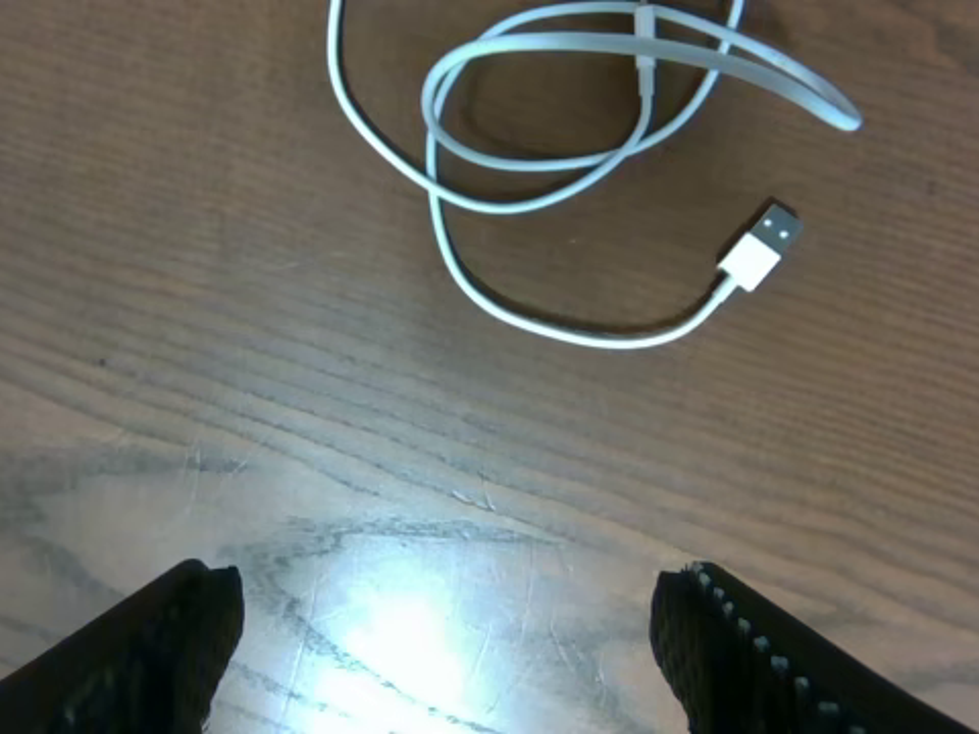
### How much left-right adjustment before the fingers are lined up with the plug @ [751, 261]?
Right by 3.8 in

### What's the approach distance from the fingertips to the plug @ [751, 261]?
5.2 in

